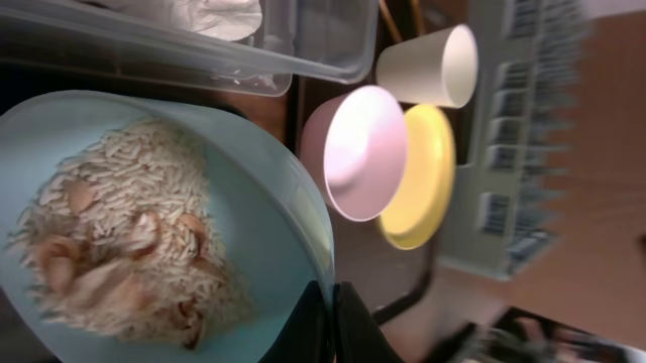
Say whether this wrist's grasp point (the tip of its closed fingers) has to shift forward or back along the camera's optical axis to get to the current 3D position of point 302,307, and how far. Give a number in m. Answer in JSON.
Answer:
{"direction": "back", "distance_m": 0.018}

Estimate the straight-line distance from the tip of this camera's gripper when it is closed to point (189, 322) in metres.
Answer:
0.070

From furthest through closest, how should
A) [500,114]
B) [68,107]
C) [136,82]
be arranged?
[500,114], [136,82], [68,107]

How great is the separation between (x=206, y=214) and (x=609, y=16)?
1.079 metres

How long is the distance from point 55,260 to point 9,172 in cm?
3.4

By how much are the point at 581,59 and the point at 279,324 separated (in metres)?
1.045

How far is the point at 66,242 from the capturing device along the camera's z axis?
12.1 centimetres

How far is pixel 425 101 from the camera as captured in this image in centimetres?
32.9

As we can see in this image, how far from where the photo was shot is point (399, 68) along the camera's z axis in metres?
0.327

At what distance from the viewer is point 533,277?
36.85 inches

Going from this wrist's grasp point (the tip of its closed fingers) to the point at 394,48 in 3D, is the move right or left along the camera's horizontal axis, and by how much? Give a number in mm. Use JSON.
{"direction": "right", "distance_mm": 72}

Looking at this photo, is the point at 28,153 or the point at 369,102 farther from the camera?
the point at 369,102

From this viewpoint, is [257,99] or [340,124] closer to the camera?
[257,99]

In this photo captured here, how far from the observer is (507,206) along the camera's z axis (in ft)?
1.536

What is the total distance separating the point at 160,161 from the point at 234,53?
0.184 ft

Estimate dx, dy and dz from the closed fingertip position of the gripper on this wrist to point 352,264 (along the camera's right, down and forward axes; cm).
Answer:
(3.2, 6.0, 27.8)

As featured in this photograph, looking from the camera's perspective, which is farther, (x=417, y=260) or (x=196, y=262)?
(x=417, y=260)

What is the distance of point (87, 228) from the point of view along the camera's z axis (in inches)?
4.91

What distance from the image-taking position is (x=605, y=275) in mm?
829

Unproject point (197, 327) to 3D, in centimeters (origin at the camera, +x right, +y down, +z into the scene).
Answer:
(-5.2, 5.9, 13.2)

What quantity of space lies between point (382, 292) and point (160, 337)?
340 millimetres

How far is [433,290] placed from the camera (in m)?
0.554

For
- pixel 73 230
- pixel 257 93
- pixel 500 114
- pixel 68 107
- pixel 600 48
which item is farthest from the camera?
pixel 600 48

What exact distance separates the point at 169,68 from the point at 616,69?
102.0 cm

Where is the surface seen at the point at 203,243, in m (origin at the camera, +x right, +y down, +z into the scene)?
(-0.051, 0.025, 0.136)

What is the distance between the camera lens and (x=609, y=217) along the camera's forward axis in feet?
2.685

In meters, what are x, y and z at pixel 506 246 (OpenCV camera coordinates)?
(0.261, 0.093, 0.471)
